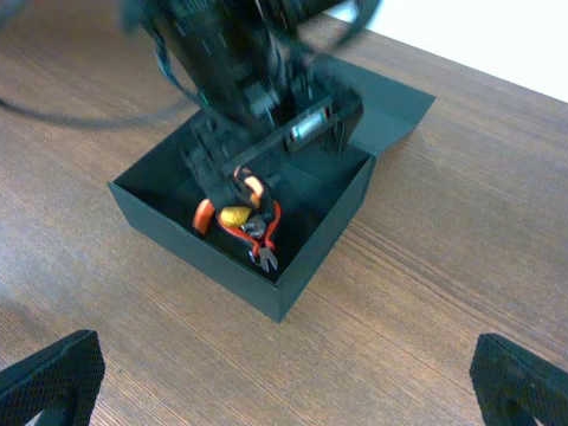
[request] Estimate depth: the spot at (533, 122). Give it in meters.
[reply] About 0.552 meters
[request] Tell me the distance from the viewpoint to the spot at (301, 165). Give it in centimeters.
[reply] About 47.6 centimeters
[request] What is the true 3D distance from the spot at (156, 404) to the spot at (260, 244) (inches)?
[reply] About 6.8 inches
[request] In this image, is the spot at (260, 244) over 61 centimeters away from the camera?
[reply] No
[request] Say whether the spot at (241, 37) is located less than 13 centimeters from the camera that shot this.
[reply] No
